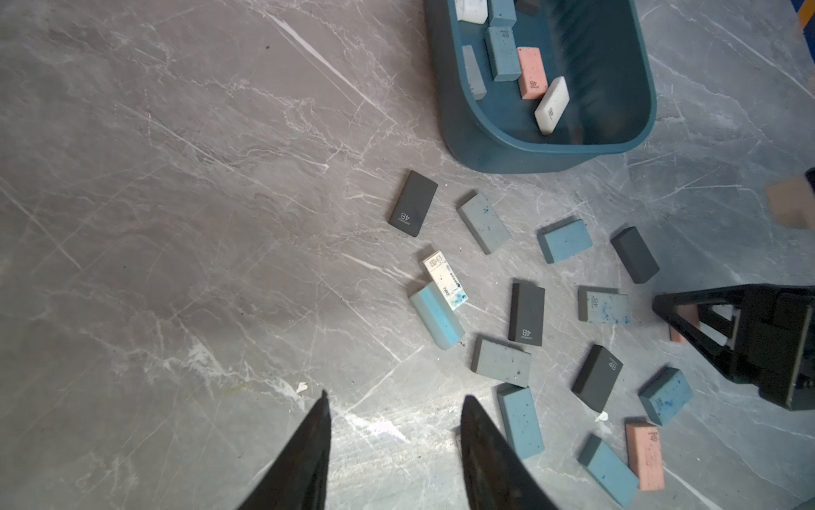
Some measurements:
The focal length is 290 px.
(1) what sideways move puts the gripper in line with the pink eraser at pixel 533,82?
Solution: right 12.5 cm
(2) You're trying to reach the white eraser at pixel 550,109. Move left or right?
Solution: right
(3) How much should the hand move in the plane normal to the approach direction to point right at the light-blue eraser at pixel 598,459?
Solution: right 15.8 cm, down 15.2 cm
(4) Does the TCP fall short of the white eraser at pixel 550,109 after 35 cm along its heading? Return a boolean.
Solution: false
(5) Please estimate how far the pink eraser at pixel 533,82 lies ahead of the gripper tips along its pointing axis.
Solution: 24.0 cm
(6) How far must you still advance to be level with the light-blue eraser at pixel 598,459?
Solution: 6.9 cm
